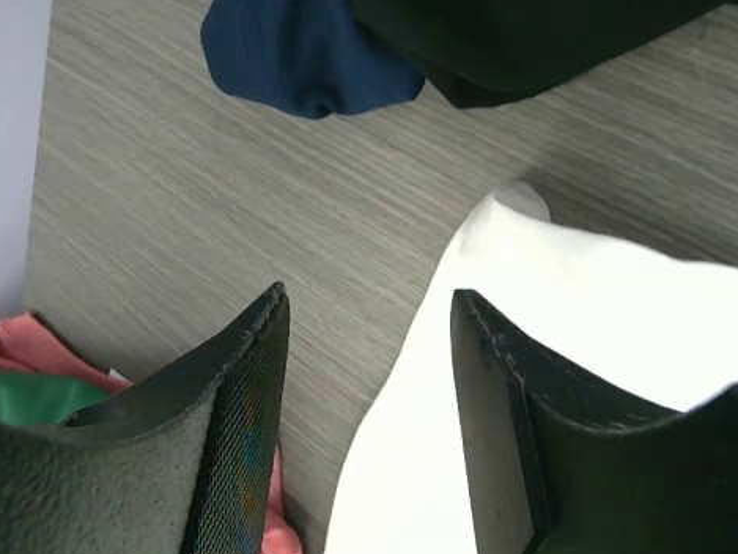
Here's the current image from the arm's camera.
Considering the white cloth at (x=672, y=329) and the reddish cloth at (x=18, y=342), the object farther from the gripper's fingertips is the reddish cloth.
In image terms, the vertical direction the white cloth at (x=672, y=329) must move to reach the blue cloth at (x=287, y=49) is up.
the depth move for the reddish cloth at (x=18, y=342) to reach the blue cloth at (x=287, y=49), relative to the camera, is closer
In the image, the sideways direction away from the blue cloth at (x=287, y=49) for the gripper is right.
